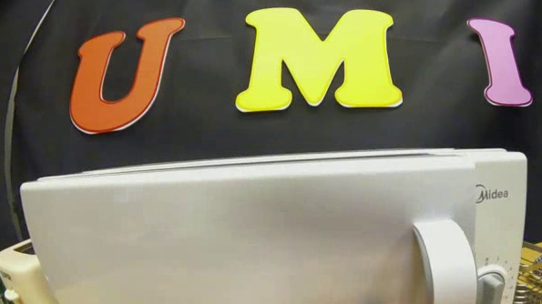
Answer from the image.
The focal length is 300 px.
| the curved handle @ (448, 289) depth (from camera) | 9.5 centimeters |
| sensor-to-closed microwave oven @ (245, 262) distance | 13.3 centimeters |
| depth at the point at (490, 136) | 51.3 centimeters |
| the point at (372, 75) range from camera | 58.5 centimeters |
